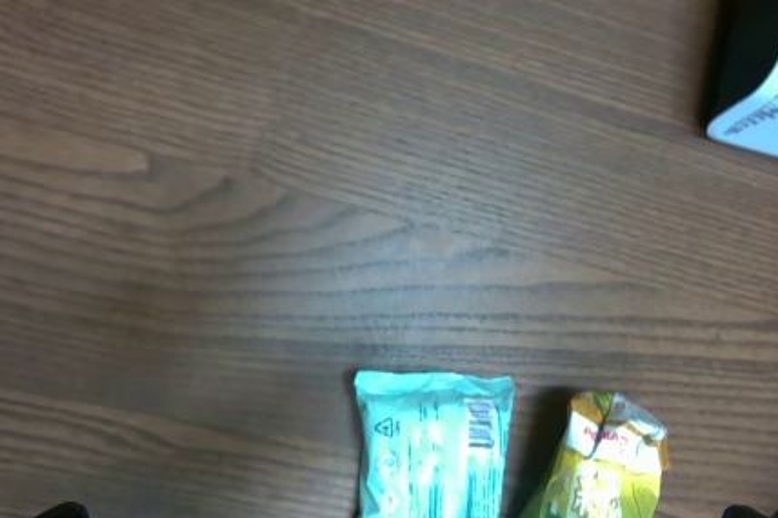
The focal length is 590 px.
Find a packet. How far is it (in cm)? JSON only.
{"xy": [435, 415], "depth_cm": 28.9}
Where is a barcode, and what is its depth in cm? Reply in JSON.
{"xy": [484, 411], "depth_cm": 29.6}
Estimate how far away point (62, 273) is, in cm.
27.7
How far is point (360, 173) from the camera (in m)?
0.302
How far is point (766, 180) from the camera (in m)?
0.347
